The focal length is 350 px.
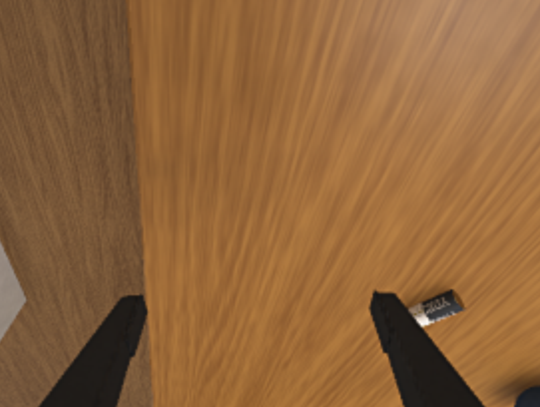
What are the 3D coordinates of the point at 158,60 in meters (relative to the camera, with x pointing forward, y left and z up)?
(0.142, 0.046, 0.058)

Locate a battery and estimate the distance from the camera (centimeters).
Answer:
(437, 308), 23.0 centimeters

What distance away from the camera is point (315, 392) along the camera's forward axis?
34.6cm

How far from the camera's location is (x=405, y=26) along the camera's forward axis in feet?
0.43

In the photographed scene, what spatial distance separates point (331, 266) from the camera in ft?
0.73

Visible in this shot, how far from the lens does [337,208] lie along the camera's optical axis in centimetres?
19.1

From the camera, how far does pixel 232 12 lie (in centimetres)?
13.0

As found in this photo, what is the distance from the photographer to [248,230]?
0.20 meters

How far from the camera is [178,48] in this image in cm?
13.9

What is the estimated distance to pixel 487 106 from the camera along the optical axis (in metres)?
0.15
